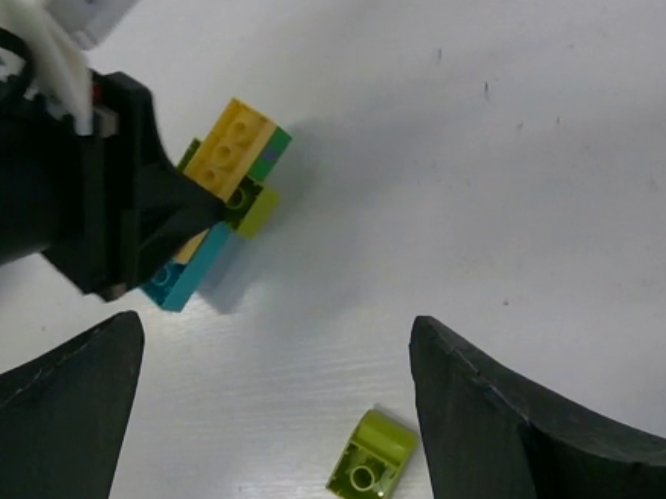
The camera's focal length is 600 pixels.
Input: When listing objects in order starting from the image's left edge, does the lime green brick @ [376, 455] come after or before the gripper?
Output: after
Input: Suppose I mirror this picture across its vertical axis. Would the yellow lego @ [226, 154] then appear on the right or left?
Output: right
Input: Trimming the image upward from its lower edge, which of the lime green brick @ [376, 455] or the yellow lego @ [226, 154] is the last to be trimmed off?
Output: the yellow lego
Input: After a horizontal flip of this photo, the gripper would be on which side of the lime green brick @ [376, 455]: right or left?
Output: right
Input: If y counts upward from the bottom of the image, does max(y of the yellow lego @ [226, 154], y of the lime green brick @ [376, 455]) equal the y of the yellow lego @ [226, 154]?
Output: yes
